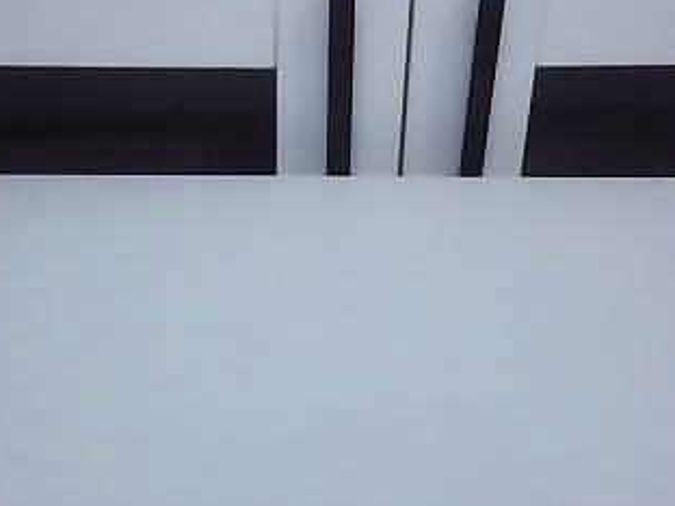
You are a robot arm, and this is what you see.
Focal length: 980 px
(1) Distance of pixel column 366, row 403 from the lens in millimetres? Leave out the unit.
Solution: 334
(2) Tell me the distance between the camera and the table at column 345, row 420. (Unit: millimetres) Leave out the unit.
Solution: 325
(3) Would you say pixel column 342, row 416 or pixel column 390, row 141 is farther from the camera?
Solution: pixel column 390, row 141
